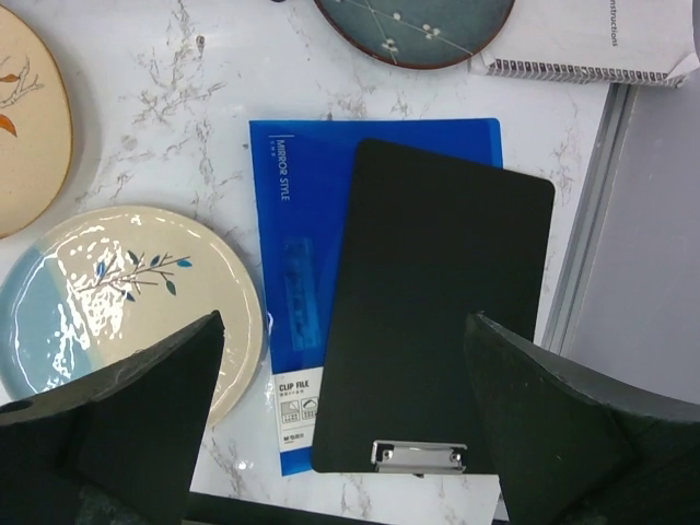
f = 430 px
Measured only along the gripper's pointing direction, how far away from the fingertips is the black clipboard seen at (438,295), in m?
0.162 meters

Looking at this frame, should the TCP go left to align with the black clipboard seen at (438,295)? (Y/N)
N

